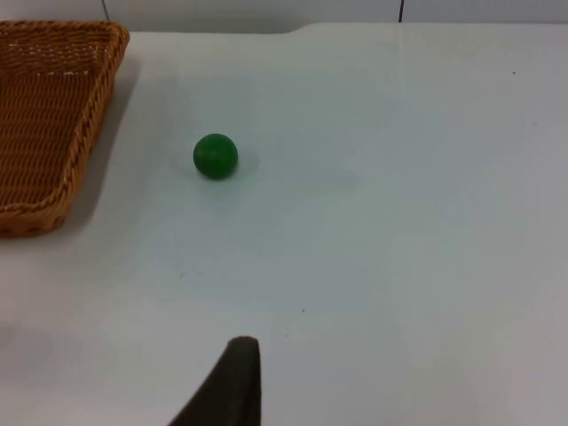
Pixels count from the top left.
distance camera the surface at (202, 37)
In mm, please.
721 mm
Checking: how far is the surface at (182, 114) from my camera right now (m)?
0.620 m
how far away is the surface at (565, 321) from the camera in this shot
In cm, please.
43.1 cm
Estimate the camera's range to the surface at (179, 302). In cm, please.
45.7 cm
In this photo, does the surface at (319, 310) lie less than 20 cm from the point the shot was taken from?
No
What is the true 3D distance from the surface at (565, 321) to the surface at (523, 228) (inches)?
3.8 in
